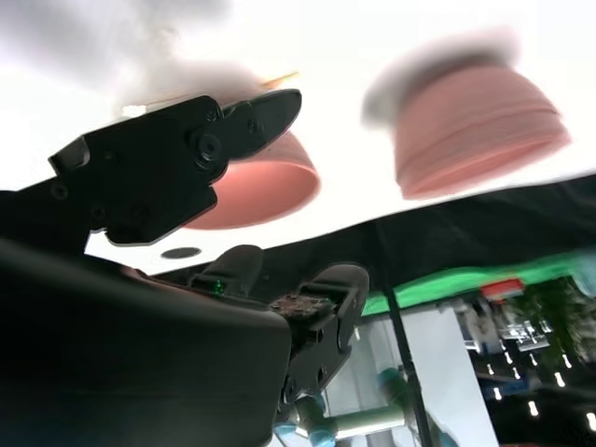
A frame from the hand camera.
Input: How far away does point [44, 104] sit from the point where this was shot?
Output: 21.0 cm
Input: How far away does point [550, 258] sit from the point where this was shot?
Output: 87.6 cm
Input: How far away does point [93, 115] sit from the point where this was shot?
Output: 22.9 cm
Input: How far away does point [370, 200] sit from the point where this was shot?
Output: 51.0 cm
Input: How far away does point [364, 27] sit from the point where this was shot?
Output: 21.6 cm
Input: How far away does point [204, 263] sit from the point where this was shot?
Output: 60.5 cm
